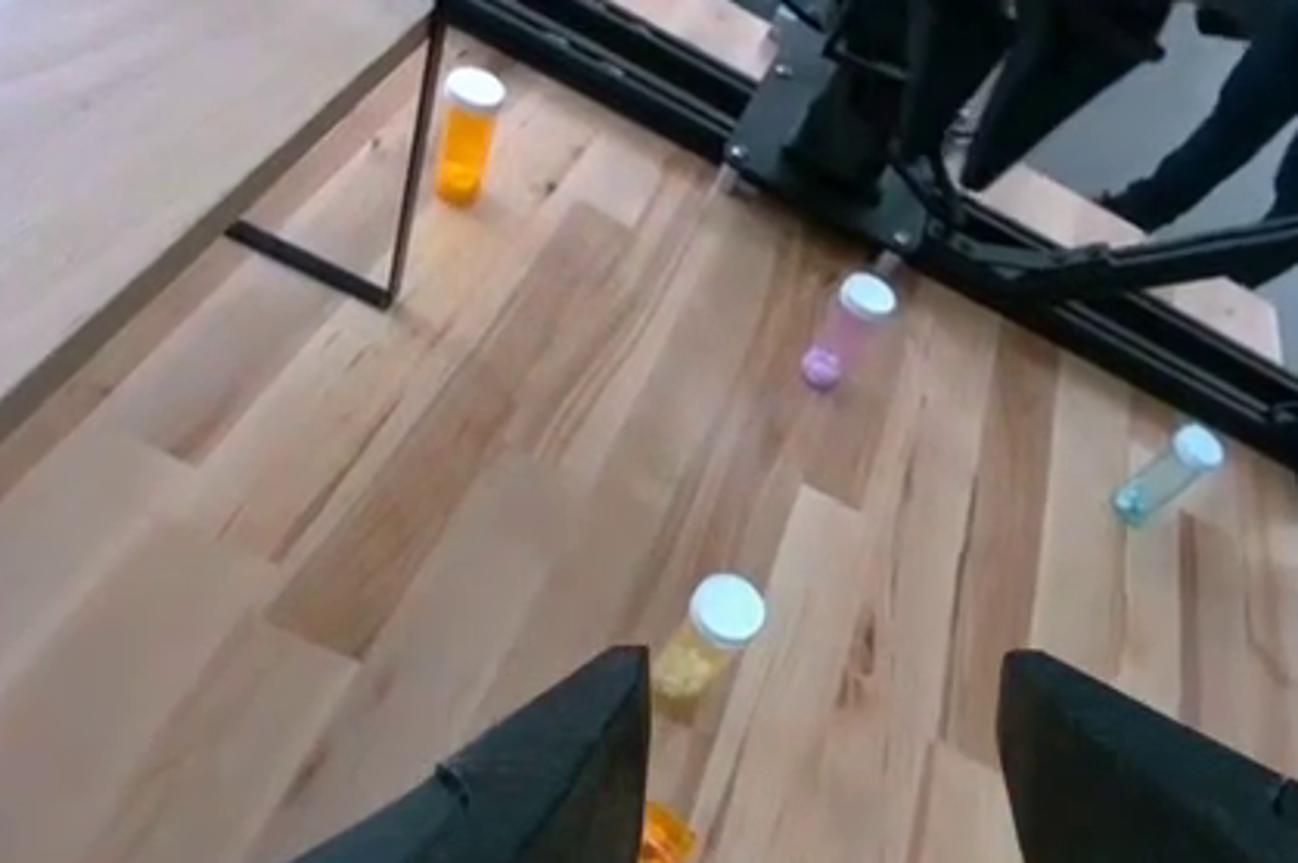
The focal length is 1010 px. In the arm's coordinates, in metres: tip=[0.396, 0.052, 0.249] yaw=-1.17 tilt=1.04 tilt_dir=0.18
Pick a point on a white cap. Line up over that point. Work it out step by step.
White cap: pixel (728, 606)
Going straight down, the gripper lands: below the image
Offset right in the image ~ 0.054 m
Offset up in the image ~ 0.143 m
Image right, in the arm's axes = (cos(yaw), sin(yaw)) = (cos(-1.17), sin(-1.17)) = (0.390, -0.921)
Image up, in the arm's axes = (-sin(yaw), cos(yaw)) = (0.921, 0.390)
Move = offset right * image right + offset up * image up = 0.054 * (0.390, -0.921) + 0.143 * (0.921, 0.390) = (0.153, 0.006) m
Goal = tip + move = (0.396, 0.052) + (0.153, 0.006) = (0.549, 0.058) m
Distance to move = sqrt(0.153**2 + 0.006**2) = 0.153 m
Lined up already (within 0.02 m)? 0.153 >= 0.02, so no
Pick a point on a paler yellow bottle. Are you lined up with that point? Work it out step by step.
Paler yellow bottle: pixel (473, 91)
Going straight down, the gripper lands: below the image
Offset right in the image ~ -0.078 m
Offset up in the image ~ 0.390 m
Image right, in the arm's axes = (cos(yaw), sin(yaw)) = (cos(-1.17), sin(-1.17)) = (0.390, -0.921)
Image up, in the arm's axes = (-sin(yaw), cos(yaw)) = (0.921, 0.390)
Move = offset right * image right + offset up * image up = -0.078 * (0.390, -0.921) + 0.390 * (0.921, 0.390) = (0.329, 0.224) m
Goal = tip + move = (0.396, 0.052) + (0.329, 0.224) = (0.725, 0.276) m
Distance to move = sqrt(0.329**2 + 0.224**2) = 0.398 m
Lined up (within 0.02 m)? 0.398 >= 0.02, so no
